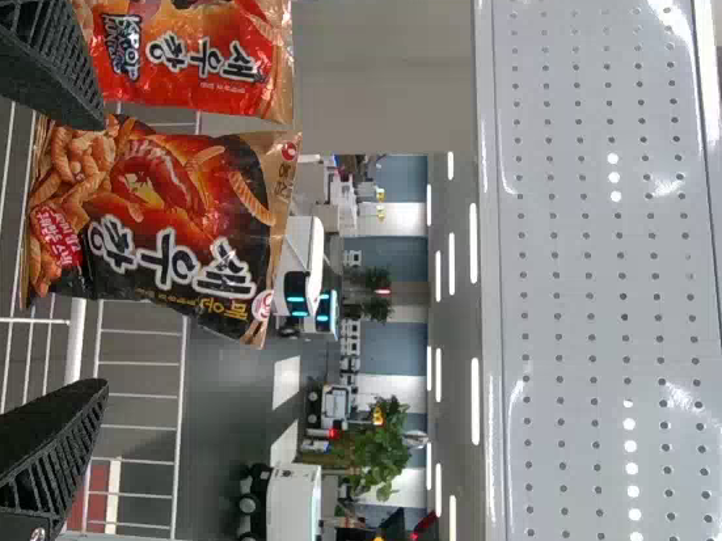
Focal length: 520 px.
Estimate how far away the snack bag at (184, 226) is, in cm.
38.8
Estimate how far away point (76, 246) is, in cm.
38.7
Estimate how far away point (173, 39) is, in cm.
41.8
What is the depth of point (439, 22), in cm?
154.8
